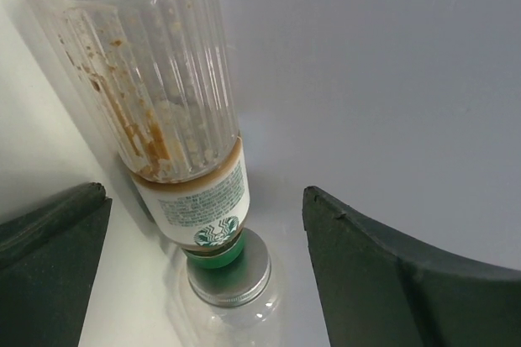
**how far sideways is the cap @ (228, 286) from the tool tip
Answer in cm. Use a full sentence.**
The lateral offset of the cap @ (228, 286) from the gripper fingertips is 1.3 centimeters right.

